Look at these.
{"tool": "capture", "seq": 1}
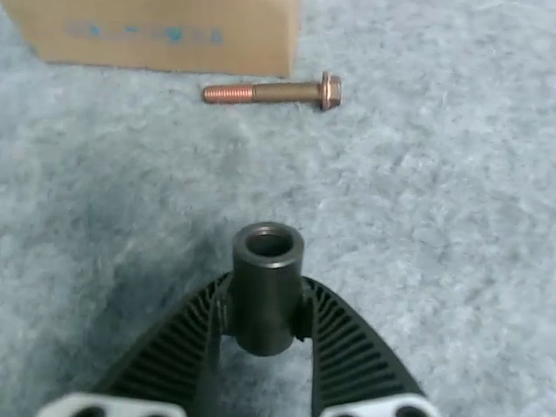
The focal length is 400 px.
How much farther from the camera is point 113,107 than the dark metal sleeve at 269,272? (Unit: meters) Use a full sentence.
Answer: Taking the dark metal sleeve at 269,272 as the reference, point 113,107 is farther away by 0.12 m.
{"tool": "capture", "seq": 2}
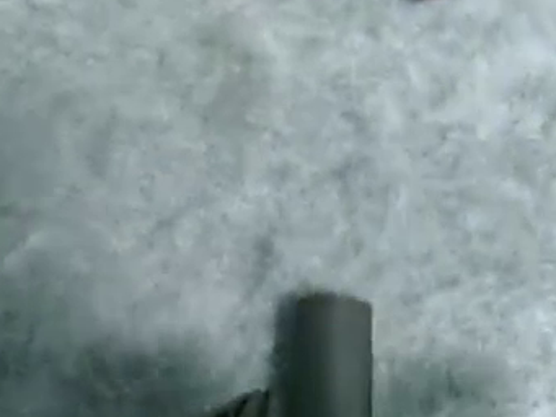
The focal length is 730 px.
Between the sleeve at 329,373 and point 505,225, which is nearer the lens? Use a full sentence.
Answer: Point 505,225 and the sleeve at 329,373 differ in depth, and the closer of them is the sleeve at 329,373.
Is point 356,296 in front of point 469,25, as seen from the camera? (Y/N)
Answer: Y
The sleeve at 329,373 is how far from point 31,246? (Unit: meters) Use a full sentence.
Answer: Measured point to point, point 31,246 and the sleeve at 329,373 are 0.08 m apart.
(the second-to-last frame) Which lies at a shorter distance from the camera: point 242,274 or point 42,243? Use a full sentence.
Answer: When point 242,274 and point 42,243 are compared by distance to the camera, the closer is point 242,274.
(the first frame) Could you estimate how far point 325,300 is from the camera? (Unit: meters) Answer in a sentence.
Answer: The distance from the camera to point 325,300 comes out to 0.12 m.
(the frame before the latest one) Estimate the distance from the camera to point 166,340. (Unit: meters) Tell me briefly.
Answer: The camera is separated from point 166,340 by 0.09 m.
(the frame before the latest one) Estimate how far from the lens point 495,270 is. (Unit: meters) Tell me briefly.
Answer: Point 495,270 sits 0.17 m from the camera.
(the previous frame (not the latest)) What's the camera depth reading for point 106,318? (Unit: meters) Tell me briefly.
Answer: The camera depth at point 106,318 is 0.17 m.
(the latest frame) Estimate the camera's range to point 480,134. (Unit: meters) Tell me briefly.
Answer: The camera sees point 480,134 at a depth of 0.18 m.
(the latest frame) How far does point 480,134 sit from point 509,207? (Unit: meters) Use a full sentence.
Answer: The segment joining point 509,207 and point 480,134 has a length of 0.02 m.
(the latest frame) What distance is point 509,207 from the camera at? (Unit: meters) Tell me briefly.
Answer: The image puts point 509,207 at a depth of 0.17 m.
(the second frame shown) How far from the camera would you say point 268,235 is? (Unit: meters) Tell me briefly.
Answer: In camera coordinates, point 268,235 has a depth of 0.17 m.
